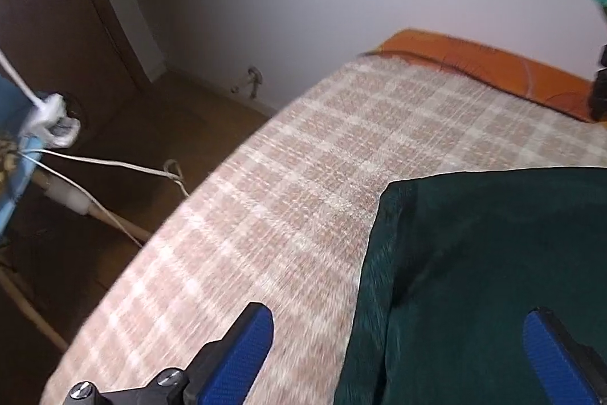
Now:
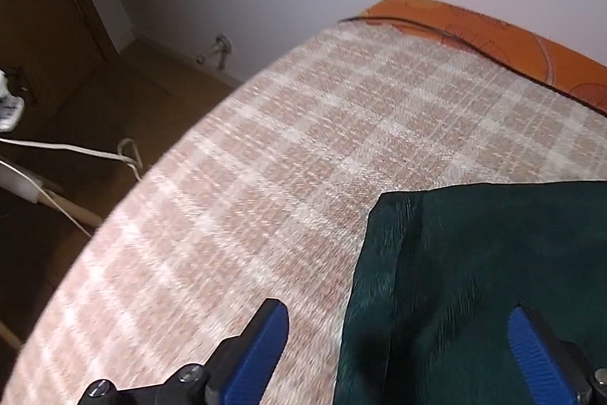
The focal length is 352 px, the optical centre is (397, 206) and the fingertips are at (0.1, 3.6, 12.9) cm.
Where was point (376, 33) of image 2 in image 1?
[387, 65]
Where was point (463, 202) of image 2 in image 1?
[448, 184]
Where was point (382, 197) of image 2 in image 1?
[389, 185]
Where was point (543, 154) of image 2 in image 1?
[516, 151]
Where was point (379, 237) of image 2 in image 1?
[386, 212]
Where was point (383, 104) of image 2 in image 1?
[392, 121]
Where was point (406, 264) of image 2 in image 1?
[405, 228]
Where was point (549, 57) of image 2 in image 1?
[530, 75]
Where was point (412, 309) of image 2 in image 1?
[409, 261]
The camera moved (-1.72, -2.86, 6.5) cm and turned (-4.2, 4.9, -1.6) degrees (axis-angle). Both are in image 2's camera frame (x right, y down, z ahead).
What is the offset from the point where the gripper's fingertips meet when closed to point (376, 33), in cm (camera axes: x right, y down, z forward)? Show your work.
Same point in image 1: (387, 65)
Lens distortion: too large to triangulate
Estimated depth: about 26.8 cm
Right of the camera: about -1.7 cm
Down from the camera: about -14.4 cm
Offset = (right, down, depth) - fingertips = (-1.7, -14.4, 26.8) - (0.1, 3.6, 12.9) = (-1.8, -18.0, 13.9) cm
Between the fingers? no
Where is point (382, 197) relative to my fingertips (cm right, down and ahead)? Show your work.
Same point in image 1: (389, 185)
Lens distortion: small
Corrected for the turn = (389, 185) rotated by (4.2, -4.9, 1.6) degrees = (360, 158)
Disparity in y = 158 - 197 = -39 px
Pixels from centre = 158 - 206 = -48 px
Depth = (focal length * move down - pixels from centre * move ahead) / disparity = (352 * (-2.86) - (-48) * 6.5) / (-39) = (-1006.72 - (-312)) / (-39) = -694.72 / (-39) = 17.8 cm
Right of the camera = (x - centre x) * depth / focal length = (382 - 397) * 17.8 / 352 = -0.8 cm
Down from the camera = (y - centre y) * depth / focal length = (197 - 206) * 17.8 / 352 = -0.5 cm
Offset = (right, down, depth) - fingertips = (-0.8, -0.5, 17.8) - (0.1, 3.6, 12.9) = (-0.9, -4.1, 4.9) cm
Between the fingers? no
